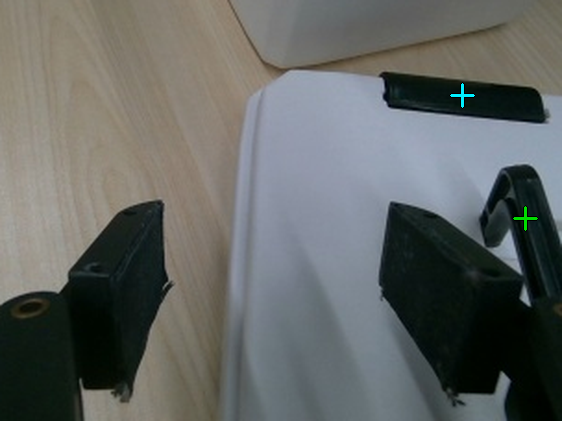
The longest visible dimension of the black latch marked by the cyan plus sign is 0.066 metres.
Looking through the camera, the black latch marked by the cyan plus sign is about 0.163 metres away.
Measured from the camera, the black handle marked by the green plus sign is 0.101 metres away.
